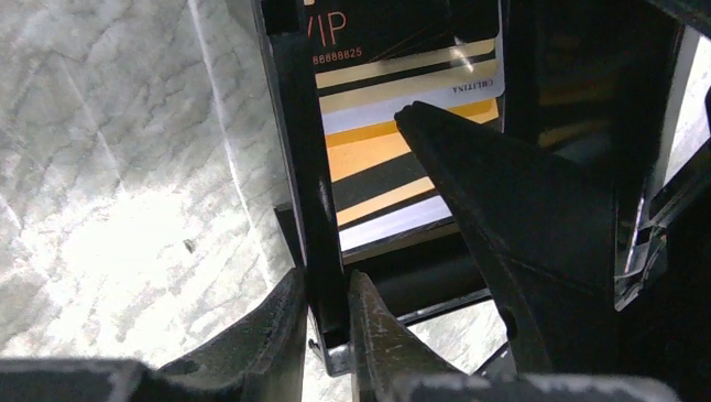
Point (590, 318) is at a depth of 4.8 inches.
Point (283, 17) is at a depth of 3.8 inches.
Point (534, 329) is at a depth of 4.7 inches.
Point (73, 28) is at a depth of 5.6 inches.
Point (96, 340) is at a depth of 7.1 inches.
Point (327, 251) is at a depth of 4.9 inches.
